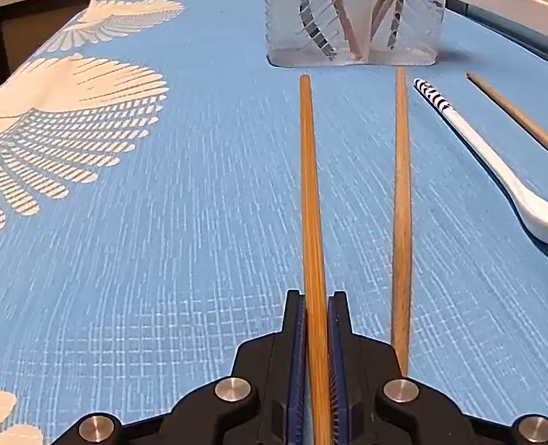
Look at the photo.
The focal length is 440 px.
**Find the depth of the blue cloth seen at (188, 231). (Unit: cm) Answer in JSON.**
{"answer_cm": 16.5}

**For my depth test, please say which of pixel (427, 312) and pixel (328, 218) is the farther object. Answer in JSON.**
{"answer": "pixel (328, 218)"}

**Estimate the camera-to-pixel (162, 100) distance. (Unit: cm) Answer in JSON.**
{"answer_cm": 26.5}

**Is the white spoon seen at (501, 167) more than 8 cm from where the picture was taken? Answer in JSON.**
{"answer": true}

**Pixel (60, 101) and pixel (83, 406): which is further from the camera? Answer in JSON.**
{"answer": "pixel (60, 101)"}

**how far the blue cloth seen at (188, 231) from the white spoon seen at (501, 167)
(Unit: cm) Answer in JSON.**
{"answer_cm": 14.4}

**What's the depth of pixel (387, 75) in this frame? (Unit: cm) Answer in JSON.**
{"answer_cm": 30.0}

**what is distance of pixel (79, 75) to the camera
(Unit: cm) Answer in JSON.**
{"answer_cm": 30.7}

